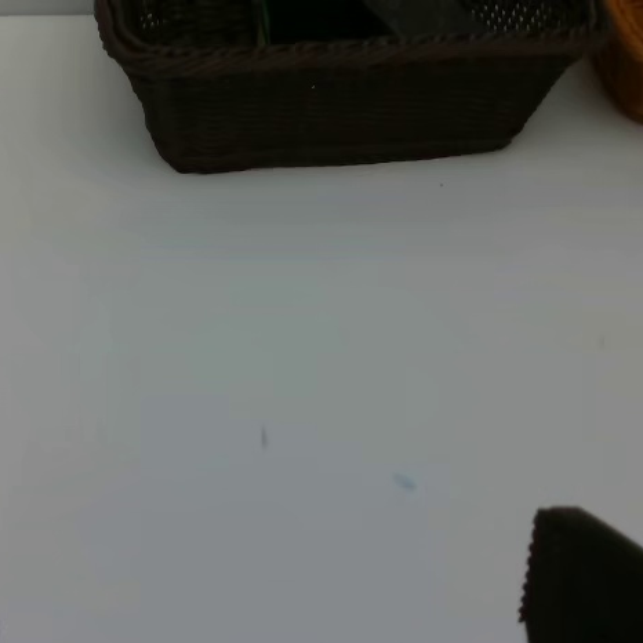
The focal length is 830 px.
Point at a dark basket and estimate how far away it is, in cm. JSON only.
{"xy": [341, 83], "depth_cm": 47.5}
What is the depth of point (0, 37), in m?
0.607
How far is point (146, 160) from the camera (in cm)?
54.4
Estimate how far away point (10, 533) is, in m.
0.394
